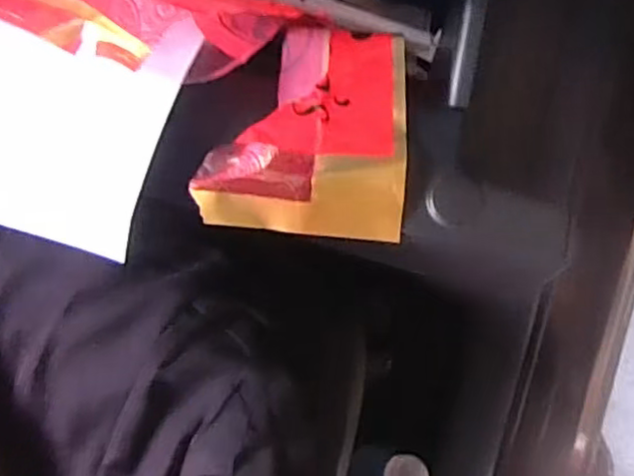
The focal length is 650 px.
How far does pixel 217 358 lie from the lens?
1.121 feet

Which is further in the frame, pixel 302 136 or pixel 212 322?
pixel 212 322

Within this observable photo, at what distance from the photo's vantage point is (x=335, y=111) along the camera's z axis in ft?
0.66

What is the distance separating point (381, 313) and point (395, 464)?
12.0cm

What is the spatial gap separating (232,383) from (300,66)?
0.19m

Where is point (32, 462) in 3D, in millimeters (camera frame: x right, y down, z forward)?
(-162, 124, 392)

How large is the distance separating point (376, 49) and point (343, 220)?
5.9cm

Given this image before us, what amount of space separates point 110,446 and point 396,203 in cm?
26.0

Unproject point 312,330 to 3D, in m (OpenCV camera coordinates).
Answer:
(-0.003, 0.048, 0.367)

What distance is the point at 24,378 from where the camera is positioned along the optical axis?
368 mm

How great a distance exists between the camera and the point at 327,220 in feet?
0.63

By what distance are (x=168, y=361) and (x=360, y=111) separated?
19.7cm

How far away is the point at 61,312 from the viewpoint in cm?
35.6

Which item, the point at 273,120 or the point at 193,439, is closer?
the point at 273,120

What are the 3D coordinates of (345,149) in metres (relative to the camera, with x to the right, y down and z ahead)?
(0.009, -0.028, 0.194)

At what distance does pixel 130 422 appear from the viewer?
1.205 feet

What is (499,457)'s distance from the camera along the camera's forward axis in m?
0.57

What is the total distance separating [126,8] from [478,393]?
0.44m

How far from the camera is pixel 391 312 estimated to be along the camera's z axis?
1.929ft

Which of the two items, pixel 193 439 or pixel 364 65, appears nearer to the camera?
pixel 364 65

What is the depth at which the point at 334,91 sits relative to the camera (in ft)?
0.67
